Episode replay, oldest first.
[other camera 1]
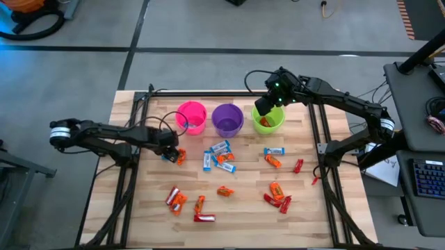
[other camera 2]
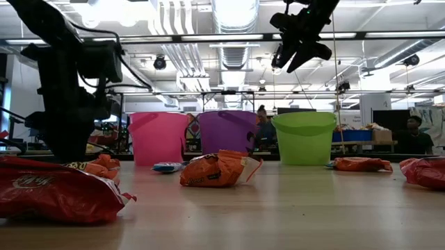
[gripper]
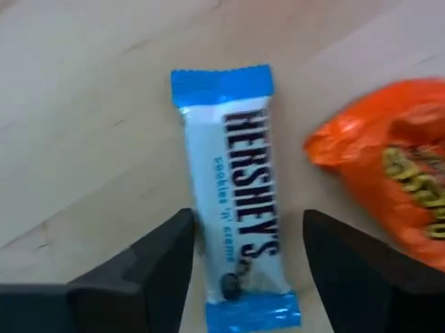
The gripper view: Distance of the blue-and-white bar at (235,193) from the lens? 10.1 cm.
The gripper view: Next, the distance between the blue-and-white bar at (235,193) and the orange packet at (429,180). About 6.3 cm.
